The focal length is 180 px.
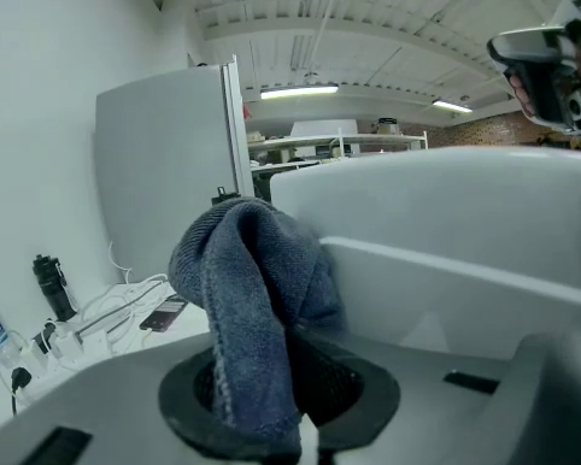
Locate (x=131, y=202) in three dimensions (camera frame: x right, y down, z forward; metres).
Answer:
(-0.541, -0.106, 0.489)

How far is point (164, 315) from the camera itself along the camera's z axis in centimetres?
35.1

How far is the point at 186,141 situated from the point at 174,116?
0.103 meters

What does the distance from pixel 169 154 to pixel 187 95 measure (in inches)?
8.51

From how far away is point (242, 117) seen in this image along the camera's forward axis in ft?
1.773

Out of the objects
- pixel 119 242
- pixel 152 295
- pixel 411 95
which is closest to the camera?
pixel 152 295

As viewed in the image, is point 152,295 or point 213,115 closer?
point 152,295

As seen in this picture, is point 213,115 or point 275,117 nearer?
point 213,115

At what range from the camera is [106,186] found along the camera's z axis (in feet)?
1.465

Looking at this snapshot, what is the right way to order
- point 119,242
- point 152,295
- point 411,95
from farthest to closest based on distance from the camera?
point 411,95
point 119,242
point 152,295

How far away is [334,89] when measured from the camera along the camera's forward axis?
2.330 m

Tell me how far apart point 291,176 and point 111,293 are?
739 millimetres

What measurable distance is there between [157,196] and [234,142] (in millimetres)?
320

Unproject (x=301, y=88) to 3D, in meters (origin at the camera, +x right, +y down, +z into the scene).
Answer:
(0.207, -2.100, 2.267)

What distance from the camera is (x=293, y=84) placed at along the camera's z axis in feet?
8.995

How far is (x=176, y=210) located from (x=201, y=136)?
0.262 metres

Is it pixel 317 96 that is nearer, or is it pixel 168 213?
pixel 168 213

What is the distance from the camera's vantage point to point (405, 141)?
3.275m

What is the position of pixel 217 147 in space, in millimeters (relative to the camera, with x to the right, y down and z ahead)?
(-236, -283, 540)

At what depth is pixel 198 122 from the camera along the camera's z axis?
50.3cm

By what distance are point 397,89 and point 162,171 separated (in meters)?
4.501

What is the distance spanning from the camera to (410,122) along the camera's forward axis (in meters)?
3.319

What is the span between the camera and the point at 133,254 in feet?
1.704
